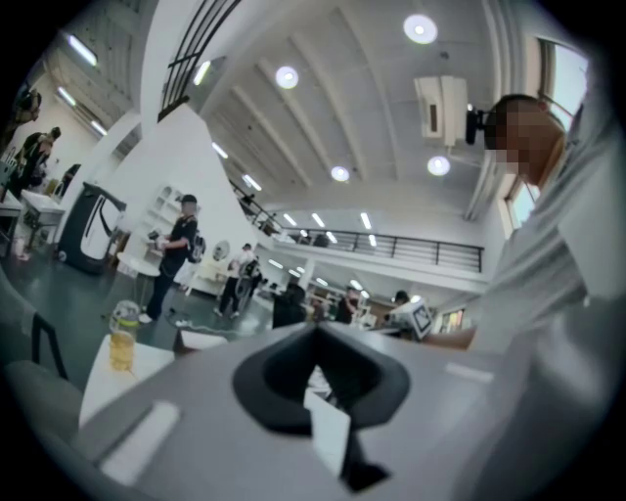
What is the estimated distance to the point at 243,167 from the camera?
22.126 ft

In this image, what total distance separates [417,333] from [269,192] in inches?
385.76

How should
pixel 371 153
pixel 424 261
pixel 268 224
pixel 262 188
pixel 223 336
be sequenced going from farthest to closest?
pixel 262 188
pixel 268 224
pixel 371 153
pixel 424 261
pixel 223 336

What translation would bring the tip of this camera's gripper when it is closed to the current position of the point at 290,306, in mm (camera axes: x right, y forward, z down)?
(-259, 1338, 532)

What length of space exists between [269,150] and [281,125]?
138.2 cm

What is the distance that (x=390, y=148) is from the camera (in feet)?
12.979

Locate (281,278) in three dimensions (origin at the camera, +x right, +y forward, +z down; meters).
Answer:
(-2.025, 8.781, 1.741)

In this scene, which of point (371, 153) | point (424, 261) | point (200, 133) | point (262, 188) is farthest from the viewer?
point (262, 188)

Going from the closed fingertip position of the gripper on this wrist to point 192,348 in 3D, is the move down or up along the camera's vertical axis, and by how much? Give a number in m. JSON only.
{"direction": "down", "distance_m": 0.237}

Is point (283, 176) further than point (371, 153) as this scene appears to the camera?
Yes

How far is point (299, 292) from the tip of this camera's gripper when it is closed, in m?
1.431

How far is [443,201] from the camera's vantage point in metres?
3.757

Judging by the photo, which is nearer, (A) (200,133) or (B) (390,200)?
(A) (200,133)

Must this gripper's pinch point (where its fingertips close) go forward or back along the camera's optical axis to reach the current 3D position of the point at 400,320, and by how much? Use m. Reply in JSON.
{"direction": "forward", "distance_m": 0.174}

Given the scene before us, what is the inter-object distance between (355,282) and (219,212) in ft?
19.283

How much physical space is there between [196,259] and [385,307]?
796.2cm

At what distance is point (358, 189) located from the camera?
5.660 metres

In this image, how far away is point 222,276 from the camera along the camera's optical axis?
10.009 feet

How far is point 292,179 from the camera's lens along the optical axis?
7179 millimetres

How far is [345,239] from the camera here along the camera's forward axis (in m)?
5.470

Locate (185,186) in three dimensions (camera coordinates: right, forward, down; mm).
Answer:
(-2734, 2391, -1349)

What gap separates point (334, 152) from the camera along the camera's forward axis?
5.114m

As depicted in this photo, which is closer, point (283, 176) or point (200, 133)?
point (200, 133)

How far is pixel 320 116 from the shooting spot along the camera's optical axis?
12.957ft

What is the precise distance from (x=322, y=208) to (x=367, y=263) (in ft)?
10.900

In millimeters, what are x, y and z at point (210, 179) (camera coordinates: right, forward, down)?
(-2425, 2847, -1651)

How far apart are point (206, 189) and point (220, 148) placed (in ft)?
16.003
